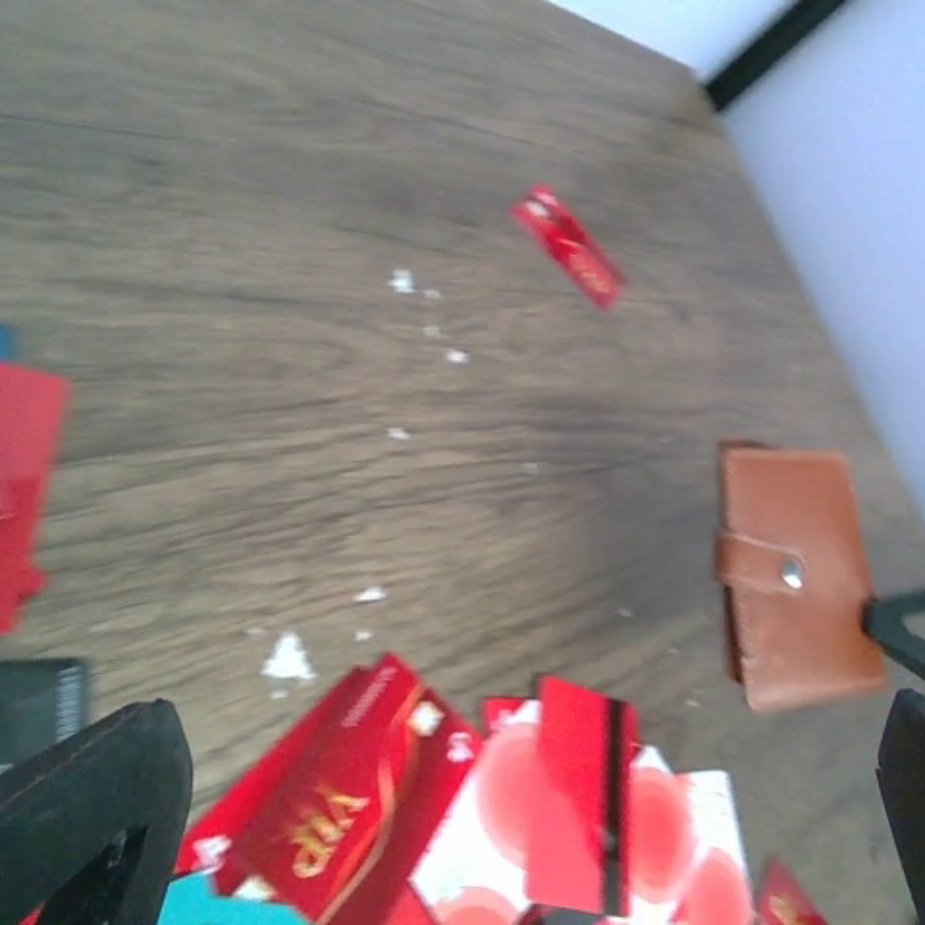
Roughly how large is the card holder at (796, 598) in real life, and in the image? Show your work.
Real size ~ 10.4 cm
Edges: (775, 450), (811, 702)
Size in the image = sqrt((811 - 775)**2 + (702 - 450)**2) = 255 px
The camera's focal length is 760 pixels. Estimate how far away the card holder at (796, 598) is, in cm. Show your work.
Depth = focal length * real size / size in the image = 760 * 10.4 / 255 = 31.0 cm
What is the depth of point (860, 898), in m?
0.405
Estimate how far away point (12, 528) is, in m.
0.219
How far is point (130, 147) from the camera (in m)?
0.300
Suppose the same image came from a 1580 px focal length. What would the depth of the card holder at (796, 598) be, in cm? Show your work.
Depth = focal length * real size / size in the image = 1580 * 10.4 / 255 = 64.4 cm
